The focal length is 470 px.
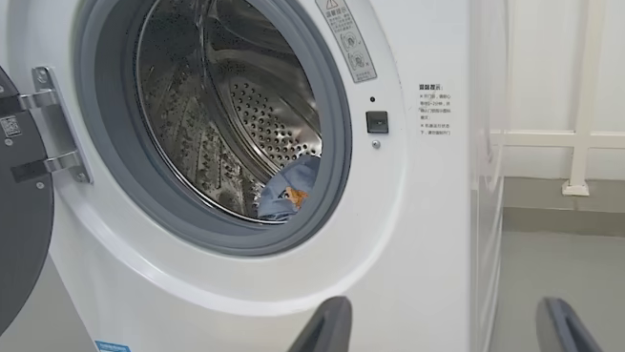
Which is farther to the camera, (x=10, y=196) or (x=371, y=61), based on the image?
(x=10, y=196)

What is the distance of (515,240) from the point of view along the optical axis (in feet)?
3.500

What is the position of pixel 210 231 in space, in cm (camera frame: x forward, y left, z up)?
(60.8, 12.1, -6.8)

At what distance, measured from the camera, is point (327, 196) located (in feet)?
1.651

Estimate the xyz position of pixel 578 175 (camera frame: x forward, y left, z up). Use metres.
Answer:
(1.062, -0.649, 0.011)

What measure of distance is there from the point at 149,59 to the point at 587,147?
3.045 ft

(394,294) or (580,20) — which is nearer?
(394,294)

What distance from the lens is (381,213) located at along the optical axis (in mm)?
482

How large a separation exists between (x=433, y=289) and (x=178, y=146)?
16.59 inches

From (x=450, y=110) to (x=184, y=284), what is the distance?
1.367 feet

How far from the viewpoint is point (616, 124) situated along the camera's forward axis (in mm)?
1036

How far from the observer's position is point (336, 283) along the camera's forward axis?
53.9 centimetres

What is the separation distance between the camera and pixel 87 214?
0.649m

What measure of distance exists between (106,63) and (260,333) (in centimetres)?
34.8

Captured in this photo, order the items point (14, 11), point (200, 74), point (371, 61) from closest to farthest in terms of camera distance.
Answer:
point (371, 61) → point (14, 11) → point (200, 74)

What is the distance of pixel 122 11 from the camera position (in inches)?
21.47

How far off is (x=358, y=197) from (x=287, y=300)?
0.572ft

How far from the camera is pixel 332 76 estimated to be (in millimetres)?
452

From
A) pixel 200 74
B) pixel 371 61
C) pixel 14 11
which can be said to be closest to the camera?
pixel 371 61

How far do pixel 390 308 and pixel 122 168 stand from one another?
1.150 ft

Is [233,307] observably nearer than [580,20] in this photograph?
Yes

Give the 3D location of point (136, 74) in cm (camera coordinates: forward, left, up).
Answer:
(62.2, 19.9, 11.5)

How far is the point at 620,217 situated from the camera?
3.246 feet
